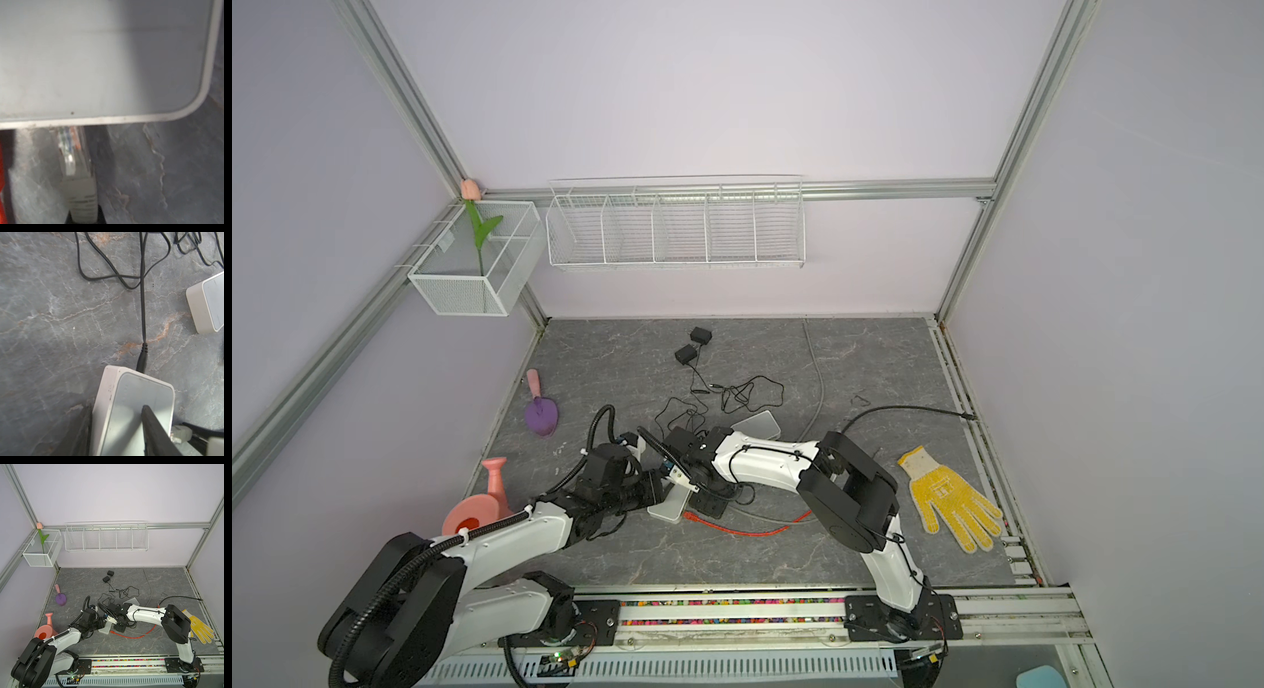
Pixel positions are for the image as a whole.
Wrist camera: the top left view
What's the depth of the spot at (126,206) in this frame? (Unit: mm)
Roughly 100 mm.

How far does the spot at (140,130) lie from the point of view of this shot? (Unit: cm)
Roughly 8.7 cm.

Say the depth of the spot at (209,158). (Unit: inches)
Roughly 3.8 in.

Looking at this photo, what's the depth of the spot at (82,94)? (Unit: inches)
Roughly 2.3 in.

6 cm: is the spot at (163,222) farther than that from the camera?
Yes.

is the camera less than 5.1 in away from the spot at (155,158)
Yes.

